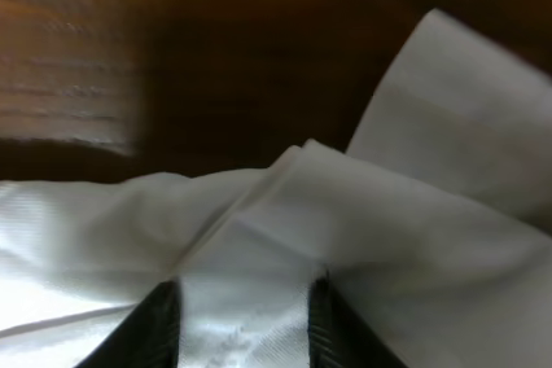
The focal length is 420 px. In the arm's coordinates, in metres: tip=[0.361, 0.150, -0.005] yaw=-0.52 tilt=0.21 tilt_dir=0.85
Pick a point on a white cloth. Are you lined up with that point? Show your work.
White cloth: at (477, 222)
Going straight down, the gripper lands at: (244, 315)
Offset right in the picture ≈ 0.046 m
Offset up in the picture ≈ 0.024 m
Picture right, in the arm's axes = (cos(yaw), sin(yaw)) = (cos(-0.52), sin(-0.52)) = (0.868, -0.497)
Picture up, in the arm's axes = (-sin(yaw), cos(yaw)) = (0.497, 0.868)
Move = offset right × picture right + offset up × picture up = 0.046 × (0.868, -0.497) + 0.024 × (0.497, 0.868) = (0.052, -0.002) m
Target = tip + move = (0.361, 0.150) + (0.052, -0.002) = (0.413, 0.148) m
Distance to move = √(0.052² + (-0.002)²) = 0.052 m
Lined up (within 0.02 m)? 0.052 ≥ 0.02, so no
